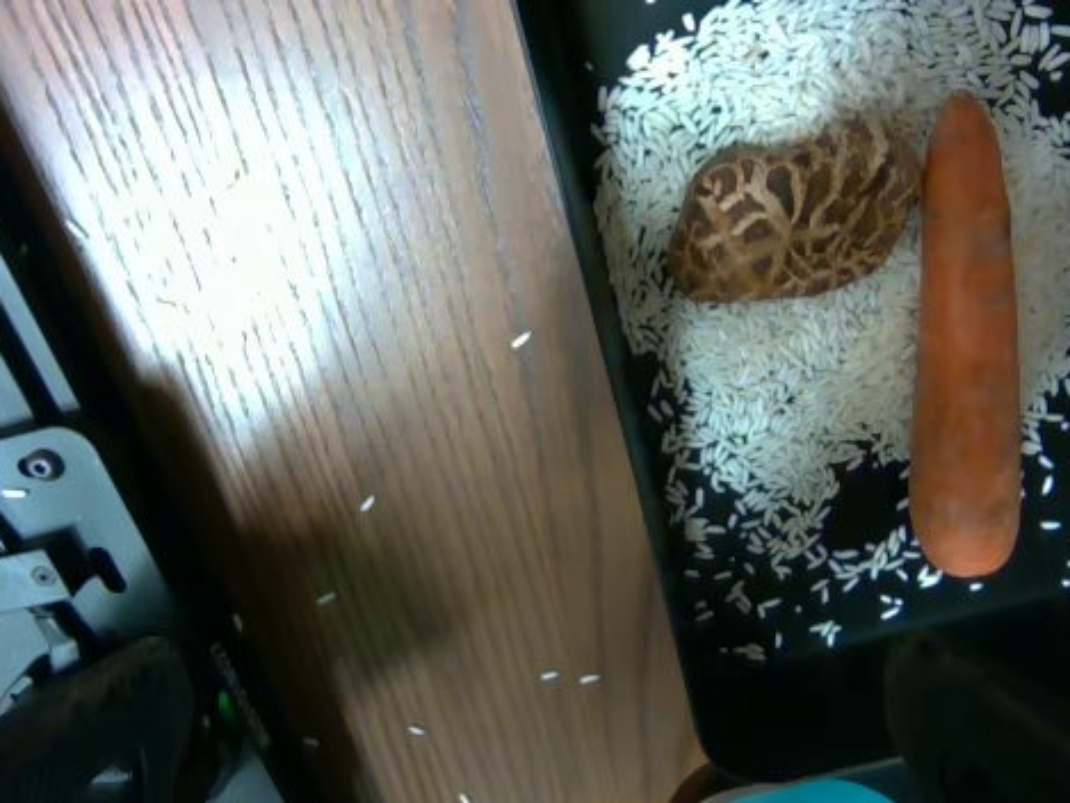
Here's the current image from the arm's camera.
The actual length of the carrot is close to 0.13 m.
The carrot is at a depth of 0.19 m.
